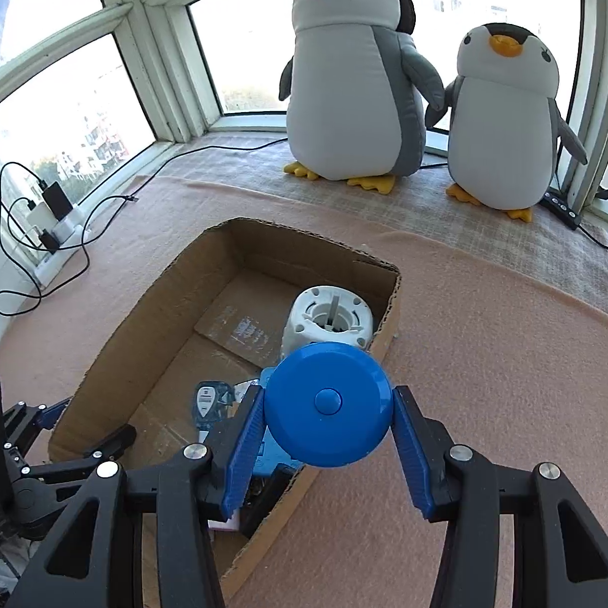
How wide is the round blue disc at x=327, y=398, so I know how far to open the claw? 4.8 cm
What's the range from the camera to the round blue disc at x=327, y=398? Close to 10.9 cm.
